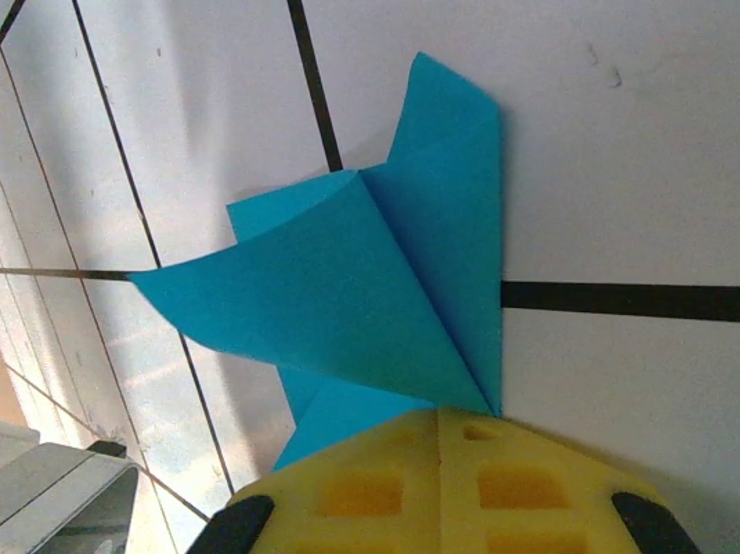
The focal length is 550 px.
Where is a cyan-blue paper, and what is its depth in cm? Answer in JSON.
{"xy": [360, 278], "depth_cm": 8.0}
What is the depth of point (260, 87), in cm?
10.3
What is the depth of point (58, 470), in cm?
11.9
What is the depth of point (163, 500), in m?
0.252
